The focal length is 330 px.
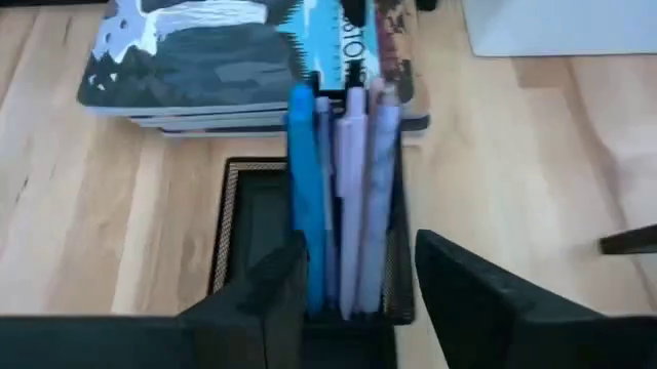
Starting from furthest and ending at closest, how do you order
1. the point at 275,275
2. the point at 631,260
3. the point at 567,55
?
the point at 567,55 → the point at 631,260 → the point at 275,275

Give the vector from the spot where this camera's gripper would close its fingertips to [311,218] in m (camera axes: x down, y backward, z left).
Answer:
(-0.004, -0.039, 0.019)

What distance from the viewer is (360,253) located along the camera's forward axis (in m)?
0.162

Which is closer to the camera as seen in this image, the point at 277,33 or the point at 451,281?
the point at 451,281

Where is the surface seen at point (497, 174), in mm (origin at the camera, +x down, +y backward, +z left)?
(-8, -249, -126)

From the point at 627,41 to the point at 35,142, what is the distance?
0.493 meters

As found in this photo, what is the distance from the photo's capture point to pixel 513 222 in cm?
23.6

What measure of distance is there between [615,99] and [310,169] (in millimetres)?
279

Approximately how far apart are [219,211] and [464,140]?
19.6 cm

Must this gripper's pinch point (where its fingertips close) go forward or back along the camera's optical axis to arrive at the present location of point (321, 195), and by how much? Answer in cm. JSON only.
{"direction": "forward", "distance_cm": 3.9}

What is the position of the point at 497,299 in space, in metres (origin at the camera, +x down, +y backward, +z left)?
(0.022, -0.063, -0.032)

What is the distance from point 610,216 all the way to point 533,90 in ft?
0.371

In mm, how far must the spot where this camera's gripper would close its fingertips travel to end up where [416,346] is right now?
138

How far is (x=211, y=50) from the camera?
0.831 ft

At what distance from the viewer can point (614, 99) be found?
0.880 ft

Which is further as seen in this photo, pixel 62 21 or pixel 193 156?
pixel 62 21

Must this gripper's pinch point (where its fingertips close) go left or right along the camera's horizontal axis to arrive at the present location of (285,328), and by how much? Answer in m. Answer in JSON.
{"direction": "left", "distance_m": 0.020}

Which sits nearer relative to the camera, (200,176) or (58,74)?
(200,176)

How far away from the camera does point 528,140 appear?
258mm

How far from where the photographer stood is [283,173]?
10.05 inches

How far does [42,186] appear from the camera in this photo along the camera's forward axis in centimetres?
25.8

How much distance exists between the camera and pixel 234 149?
0.869 ft

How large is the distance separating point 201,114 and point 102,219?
109 millimetres

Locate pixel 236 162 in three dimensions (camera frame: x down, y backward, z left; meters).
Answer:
(-0.018, -0.260, 0.073)

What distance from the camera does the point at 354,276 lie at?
164mm

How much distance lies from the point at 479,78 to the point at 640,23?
0.119 metres

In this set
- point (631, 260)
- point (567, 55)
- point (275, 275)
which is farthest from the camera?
point (567, 55)
